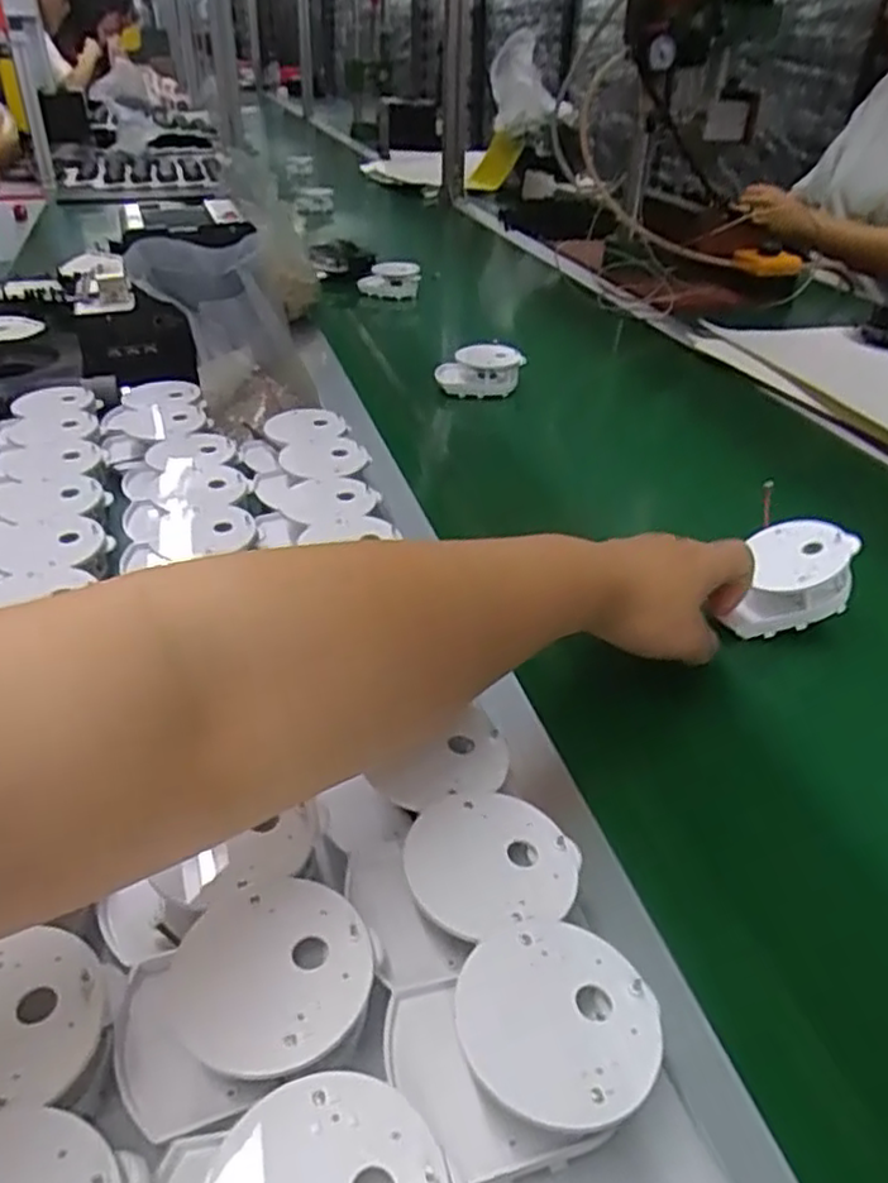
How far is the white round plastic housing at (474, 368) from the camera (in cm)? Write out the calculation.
Edges: (434, 372), (520, 371)
Real span ≈ 8.6 cm
Apparent span = sqrt((520 - 434)^2 + (372 - 371)^2) = 86 px
Focal length ≈ 810 px
Distance from the camera = focal length * real span / apparent span = 810 * 8.6 / 86 = 81.0 cm
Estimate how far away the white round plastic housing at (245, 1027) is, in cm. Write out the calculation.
Edges: (116, 1079), (363, 924)
Real span ≈ 9.5 cm
Apparent span = sqrt((363 - 116)^2 + (1079 - 924)^2) = 292 px
Distance from the camera = focal length * real span / apparent span = 810 * 9.5 / 292 = 26.4 cm
